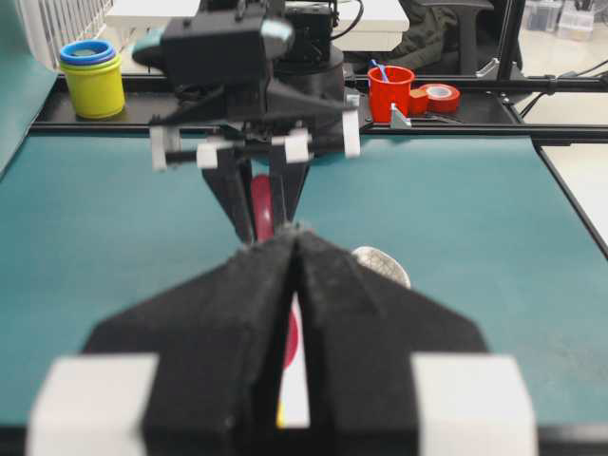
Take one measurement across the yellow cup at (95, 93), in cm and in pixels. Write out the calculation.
Actual span ~ 7.2 cm
Endpoints: (91, 66), (99, 117)
Span in pixels = sqrt((99 - 91)**2 + (117 - 66)**2) = 52 px
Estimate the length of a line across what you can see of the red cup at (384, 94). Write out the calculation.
Actual span ~ 5.7 cm
Endpoints: (368, 95), (409, 93)
Span in pixels = sqrt((409 - 368)**2 + (95 - 93)**2) = 41 px
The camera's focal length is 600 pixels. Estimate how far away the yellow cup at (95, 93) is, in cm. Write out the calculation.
Depth = focal length * actual span / span in pixels = 600 * 7.2 / 52 = 83.1 cm
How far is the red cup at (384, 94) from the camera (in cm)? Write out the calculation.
Depth = focal length * actual span / span in pixels = 600 * 5.7 / 41 = 83.4 cm
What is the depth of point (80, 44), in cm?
85.8
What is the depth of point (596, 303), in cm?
55.3
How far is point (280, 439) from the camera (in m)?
0.072
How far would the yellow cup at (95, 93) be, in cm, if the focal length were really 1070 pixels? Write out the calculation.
Depth = focal length * actual span / span in pixels = 1070 * 7.2 / 52 = 148.2 cm
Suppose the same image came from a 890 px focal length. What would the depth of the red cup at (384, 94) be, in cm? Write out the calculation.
Depth = focal length * actual span / span in pixels = 890 * 5.7 / 41 = 123.7 cm
